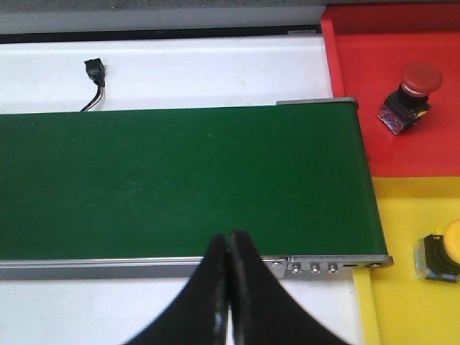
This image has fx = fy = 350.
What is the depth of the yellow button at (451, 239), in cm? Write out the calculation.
True span ≈ 2.7 cm
Opposite edges: (451, 223), (451, 259)
Span in pixels = 259 − 223 = 36 px
Depth = focal length × true span ÷ span in pixels = 350 × 2.7 ÷ 36 = 26.3 cm
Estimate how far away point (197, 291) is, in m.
0.08
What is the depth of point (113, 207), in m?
0.31
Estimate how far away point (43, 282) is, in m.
0.35
